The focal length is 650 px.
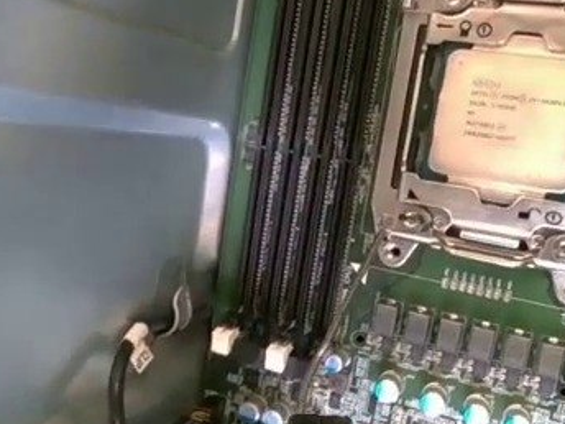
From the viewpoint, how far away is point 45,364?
165 millimetres

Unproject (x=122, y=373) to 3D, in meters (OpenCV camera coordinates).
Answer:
(-0.047, 0.047, 0.187)

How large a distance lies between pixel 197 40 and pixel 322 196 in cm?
6.5

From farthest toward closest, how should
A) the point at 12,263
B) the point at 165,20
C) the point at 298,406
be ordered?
the point at 298,406, the point at 165,20, the point at 12,263

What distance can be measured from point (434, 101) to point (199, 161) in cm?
8.0

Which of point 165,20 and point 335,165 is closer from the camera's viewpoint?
point 165,20

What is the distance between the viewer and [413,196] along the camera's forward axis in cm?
20.5

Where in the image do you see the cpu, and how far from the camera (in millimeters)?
(514, 117), 192 millimeters

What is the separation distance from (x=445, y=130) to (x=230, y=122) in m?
0.075

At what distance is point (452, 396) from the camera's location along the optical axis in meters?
0.211

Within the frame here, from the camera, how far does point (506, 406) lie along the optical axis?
0.205 meters

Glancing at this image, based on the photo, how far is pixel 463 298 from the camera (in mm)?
208

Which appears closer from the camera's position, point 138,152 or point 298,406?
point 138,152

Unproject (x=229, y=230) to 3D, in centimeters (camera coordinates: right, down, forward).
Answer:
(-1.9, 0.7, 23.6)

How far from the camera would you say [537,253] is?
19.5 cm

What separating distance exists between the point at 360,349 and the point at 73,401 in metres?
0.095

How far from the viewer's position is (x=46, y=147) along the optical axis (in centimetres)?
15.2

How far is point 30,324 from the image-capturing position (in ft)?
0.520
